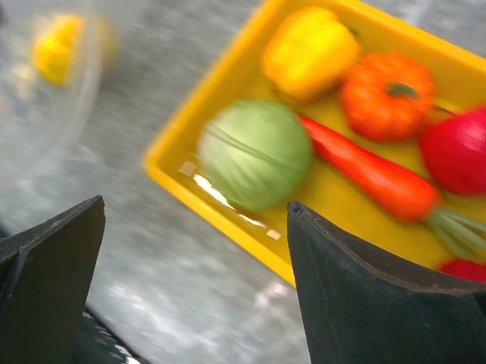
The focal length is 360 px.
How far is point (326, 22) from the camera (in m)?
0.325
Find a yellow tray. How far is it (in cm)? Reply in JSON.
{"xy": [474, 82], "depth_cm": 30.6}
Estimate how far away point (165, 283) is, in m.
0.363
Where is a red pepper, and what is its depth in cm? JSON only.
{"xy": [462, 268], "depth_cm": 27.6}
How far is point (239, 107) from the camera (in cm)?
31.4
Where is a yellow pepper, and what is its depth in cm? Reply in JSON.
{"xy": [311, 51], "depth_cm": 32.5}
